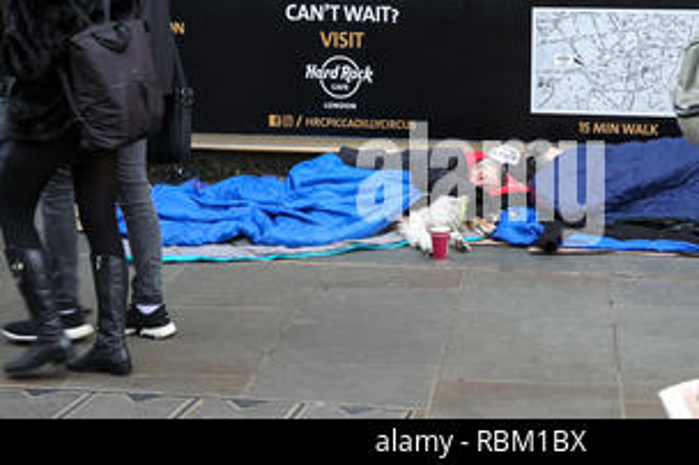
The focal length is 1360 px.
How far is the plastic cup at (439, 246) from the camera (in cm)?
644.5
